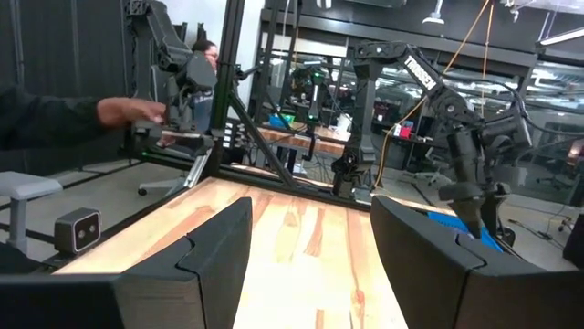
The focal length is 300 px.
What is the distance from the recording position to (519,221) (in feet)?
12.537

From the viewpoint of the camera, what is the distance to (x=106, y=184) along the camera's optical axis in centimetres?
256.1

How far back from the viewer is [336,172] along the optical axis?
30.97 inches

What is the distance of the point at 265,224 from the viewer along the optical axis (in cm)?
59.2

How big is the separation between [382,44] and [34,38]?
8.304 ft

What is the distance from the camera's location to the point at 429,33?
4.110 m

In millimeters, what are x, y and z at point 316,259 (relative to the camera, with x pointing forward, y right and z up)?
(501, 44, -163)

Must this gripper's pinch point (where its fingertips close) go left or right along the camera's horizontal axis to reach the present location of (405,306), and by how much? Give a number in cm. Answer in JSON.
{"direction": "right", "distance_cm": 2.2}

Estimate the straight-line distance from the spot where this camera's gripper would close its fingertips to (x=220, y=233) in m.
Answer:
0.044

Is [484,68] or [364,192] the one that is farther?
[484,68]

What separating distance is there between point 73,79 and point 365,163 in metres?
2.721

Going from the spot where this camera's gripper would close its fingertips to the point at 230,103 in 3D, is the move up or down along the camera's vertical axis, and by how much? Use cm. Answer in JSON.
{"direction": "up", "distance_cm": 16.9}

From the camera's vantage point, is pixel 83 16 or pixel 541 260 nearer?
pixel 83 16

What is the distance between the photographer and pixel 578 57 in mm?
4096

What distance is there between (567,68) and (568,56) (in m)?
0.192

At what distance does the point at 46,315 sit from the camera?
0.035 metres

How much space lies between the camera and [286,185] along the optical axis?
31.37 inches

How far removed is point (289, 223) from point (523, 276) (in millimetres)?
583

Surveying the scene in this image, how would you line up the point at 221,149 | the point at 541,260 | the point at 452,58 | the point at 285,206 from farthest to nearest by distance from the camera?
the point at 452,58
the point at 541,260
the point at 221,149
the point at 285,206

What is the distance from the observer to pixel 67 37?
7.623 feet

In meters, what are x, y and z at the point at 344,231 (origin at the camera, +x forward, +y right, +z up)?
(0.629, 0.115, -0.147)

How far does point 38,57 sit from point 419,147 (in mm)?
4419

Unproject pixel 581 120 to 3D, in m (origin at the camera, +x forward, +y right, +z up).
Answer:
(4.272, 4.237, 0.608)

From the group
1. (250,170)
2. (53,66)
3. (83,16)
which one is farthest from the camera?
(83,16)

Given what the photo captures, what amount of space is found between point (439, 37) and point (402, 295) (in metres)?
4.844

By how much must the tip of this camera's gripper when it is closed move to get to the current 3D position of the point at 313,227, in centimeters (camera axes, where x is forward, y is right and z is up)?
(51.0, 3.8, -11.6)

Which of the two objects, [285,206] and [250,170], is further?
[250,170]
